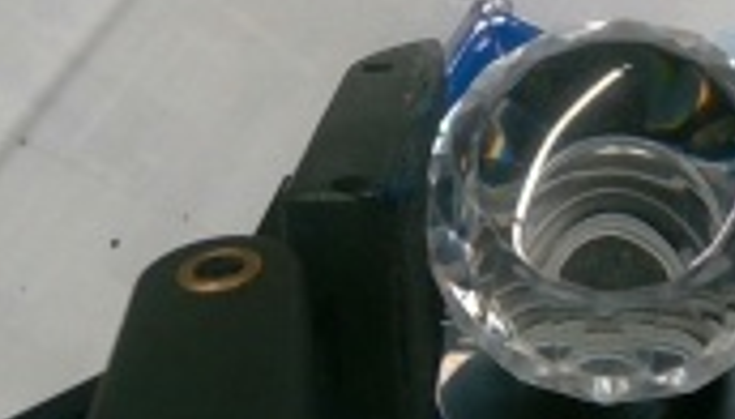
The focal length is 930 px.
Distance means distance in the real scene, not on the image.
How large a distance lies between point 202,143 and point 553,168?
0.327ft

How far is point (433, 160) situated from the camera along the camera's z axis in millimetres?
93

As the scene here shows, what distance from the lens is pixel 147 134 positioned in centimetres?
18.5

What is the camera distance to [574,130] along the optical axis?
0.311 feet

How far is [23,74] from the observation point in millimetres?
197

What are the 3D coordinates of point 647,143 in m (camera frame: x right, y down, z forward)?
(0.029, -0.007, 0.093)

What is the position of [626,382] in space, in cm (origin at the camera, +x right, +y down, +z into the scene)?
(2.5, 1.7, 8.6)

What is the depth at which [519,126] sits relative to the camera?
0.095 metres

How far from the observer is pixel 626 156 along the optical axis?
0.307ft

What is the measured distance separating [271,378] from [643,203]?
4.5 cm

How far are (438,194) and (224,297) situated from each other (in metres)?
0.024

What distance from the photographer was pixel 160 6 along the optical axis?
0.196 metres

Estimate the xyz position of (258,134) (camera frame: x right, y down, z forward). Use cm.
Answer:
(-1.9, -1.4, 17.9)

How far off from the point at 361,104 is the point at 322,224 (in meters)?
0.020

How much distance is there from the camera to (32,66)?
0.197m

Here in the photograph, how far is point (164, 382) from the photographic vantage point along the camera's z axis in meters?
0.070

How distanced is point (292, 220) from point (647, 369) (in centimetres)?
3.6
